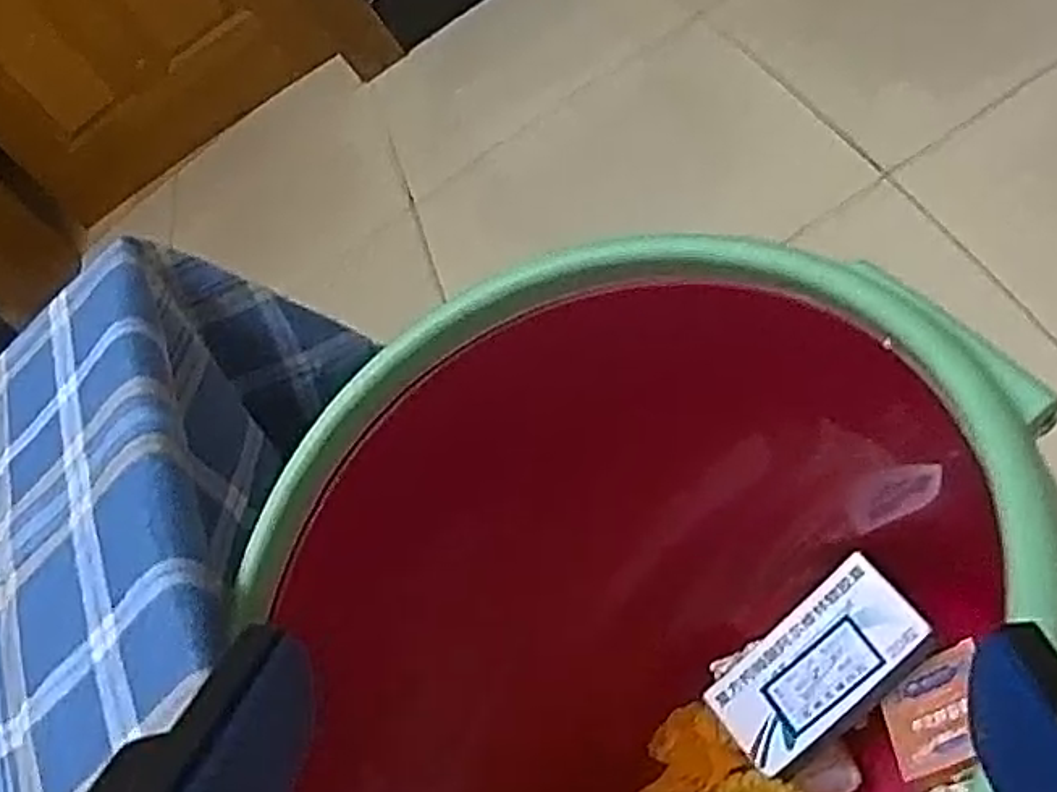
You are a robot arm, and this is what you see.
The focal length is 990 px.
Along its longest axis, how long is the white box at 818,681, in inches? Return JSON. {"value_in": 3.5}
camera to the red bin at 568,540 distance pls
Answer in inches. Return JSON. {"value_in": 14.5}
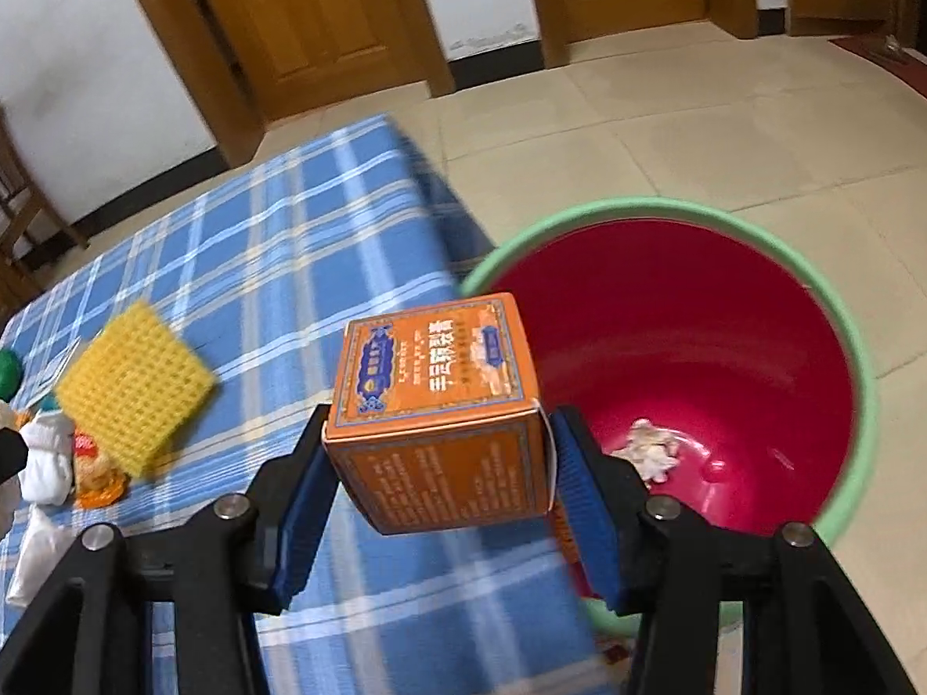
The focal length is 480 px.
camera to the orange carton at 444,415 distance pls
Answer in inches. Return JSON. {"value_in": 3.9}
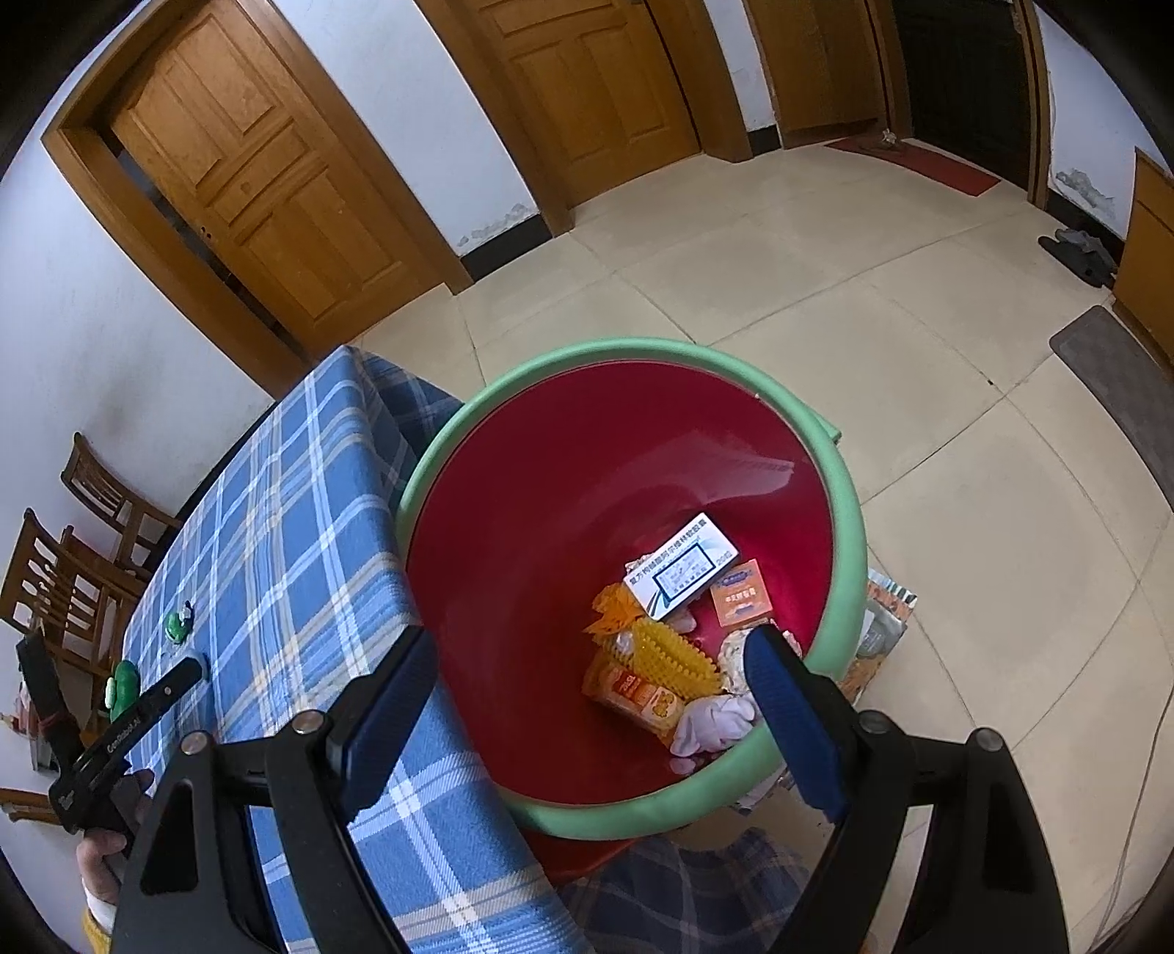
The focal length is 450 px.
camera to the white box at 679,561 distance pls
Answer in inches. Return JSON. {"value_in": 14.3}
